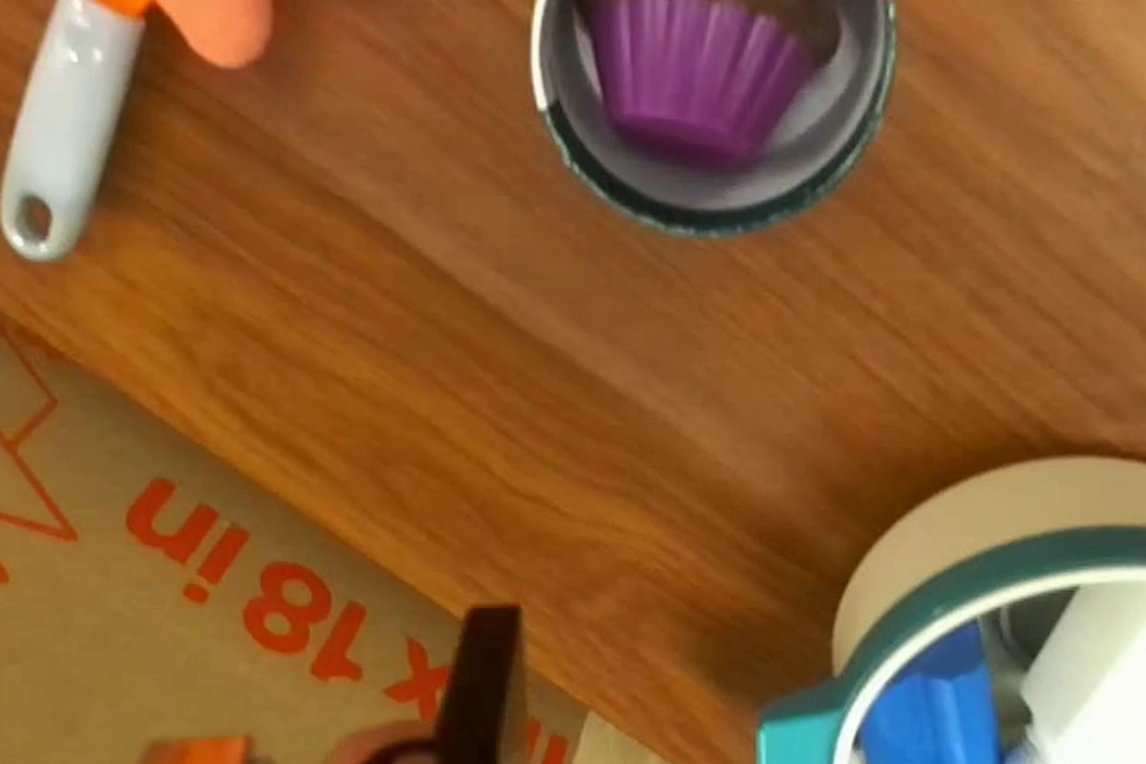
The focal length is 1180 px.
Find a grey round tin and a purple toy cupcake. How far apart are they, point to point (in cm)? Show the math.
Grey round tin: pixel (691, 201), depth ≈ 23.0 cm
Purple toy cupcake: pixel (705, 8), depth ≈ 20.9 cm
Difference in the image plane ≈ 2.9 cm
Depth difference = 23.0 - 20.9 = 2.1 cm
Straight-line distance = sqrt(difference in the image plane^2 + depth difference^2) = sqrt(2.9^2 + 2.1^2) = 3.6 cm
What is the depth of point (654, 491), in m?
0.324
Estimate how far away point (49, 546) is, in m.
0.323
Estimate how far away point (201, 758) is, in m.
0.112
